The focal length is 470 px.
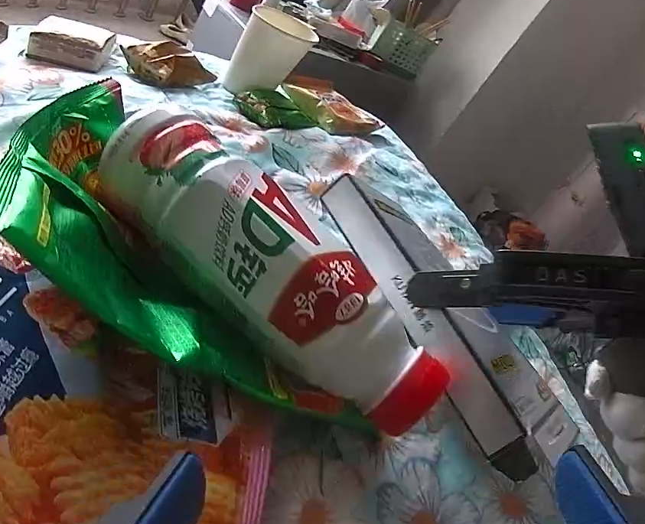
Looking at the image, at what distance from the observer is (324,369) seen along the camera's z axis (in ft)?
0.621

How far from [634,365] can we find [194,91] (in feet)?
1.311

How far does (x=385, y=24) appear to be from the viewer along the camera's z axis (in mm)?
1193

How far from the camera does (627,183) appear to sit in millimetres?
184

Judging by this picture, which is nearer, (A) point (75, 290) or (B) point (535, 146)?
(A) point (75, 290)

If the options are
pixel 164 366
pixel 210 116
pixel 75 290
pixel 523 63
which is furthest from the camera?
pixel 523 63

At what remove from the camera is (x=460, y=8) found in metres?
1.321

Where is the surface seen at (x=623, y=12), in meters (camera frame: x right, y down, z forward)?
(0.979, -0.916, 1.215)

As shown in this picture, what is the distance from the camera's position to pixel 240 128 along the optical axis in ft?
1.239

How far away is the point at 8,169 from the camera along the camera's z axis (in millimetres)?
141

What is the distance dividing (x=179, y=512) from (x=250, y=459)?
72mm

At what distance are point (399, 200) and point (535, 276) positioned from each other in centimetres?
23.8

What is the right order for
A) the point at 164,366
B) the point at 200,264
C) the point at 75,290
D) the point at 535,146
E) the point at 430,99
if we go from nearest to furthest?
the point at 75,290
the point at 164,366
the point at 200,264
the point at 430,99
the point at 535,146

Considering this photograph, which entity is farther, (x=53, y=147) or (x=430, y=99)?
(x=430, y=99)

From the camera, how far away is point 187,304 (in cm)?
19.2

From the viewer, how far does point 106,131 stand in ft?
0.710

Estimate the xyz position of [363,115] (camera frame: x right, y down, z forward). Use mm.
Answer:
(42, -165, 511)

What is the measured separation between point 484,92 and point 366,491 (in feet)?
4.454

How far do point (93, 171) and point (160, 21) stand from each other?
7.227ft

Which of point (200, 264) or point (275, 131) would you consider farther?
point (275, 131)

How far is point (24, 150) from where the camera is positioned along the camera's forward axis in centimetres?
16.0

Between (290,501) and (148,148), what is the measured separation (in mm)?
167

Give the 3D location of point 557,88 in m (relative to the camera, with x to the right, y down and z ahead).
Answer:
(0.794, -0.641, 1.430)
